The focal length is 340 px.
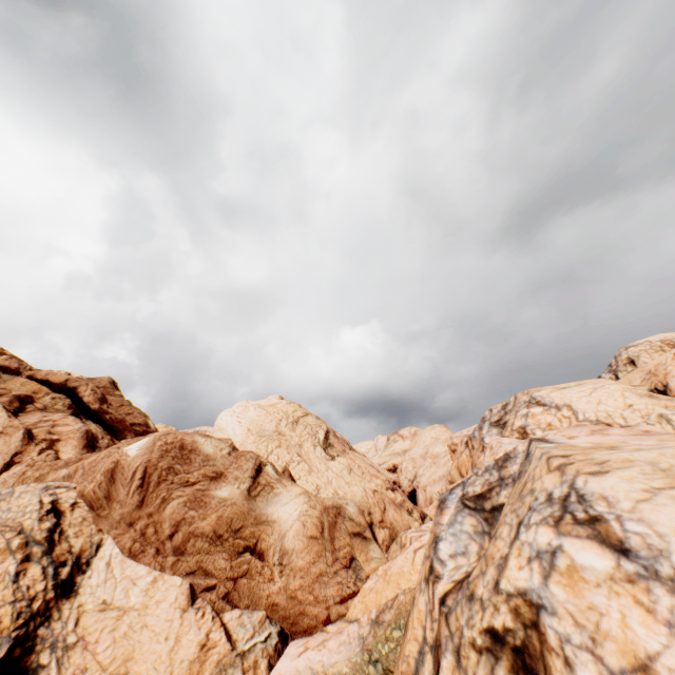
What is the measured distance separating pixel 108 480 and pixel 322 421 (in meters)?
18.6

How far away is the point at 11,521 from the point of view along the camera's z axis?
17.1m

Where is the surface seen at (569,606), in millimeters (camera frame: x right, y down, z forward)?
(3422, 3983, 4988)

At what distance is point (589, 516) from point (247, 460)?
2068 cm

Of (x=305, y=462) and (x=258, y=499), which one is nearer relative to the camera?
(x=258, y=499)

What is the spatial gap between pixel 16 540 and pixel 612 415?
35.7m

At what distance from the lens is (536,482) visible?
684cm

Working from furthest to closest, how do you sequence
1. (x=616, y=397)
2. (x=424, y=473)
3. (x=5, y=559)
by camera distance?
1. (x=424, y=473)
2. (x=616, y=397)
3. (x=5, y=559)

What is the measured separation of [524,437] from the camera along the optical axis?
2797 centimetres

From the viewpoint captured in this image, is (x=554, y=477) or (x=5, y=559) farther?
(x=5, y=559)

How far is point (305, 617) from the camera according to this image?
60.3 ft

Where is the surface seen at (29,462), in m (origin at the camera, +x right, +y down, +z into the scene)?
(-24.42, 9.89, 26.72)

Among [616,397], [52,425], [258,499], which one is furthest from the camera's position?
[52,425]

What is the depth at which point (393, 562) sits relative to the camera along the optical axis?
64.5ft

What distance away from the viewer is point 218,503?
66.7ft

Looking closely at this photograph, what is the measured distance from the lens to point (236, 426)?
110 feet

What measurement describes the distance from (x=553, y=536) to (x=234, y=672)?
53.9 ft

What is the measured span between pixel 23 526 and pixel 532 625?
22.3m

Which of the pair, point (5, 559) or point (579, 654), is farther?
point (5, 559)

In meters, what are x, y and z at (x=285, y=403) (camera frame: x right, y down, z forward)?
(-5.21, 6.58, 33.69)

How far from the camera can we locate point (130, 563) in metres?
18.0

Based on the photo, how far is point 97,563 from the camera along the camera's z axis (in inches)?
686

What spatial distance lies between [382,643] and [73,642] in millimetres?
13079
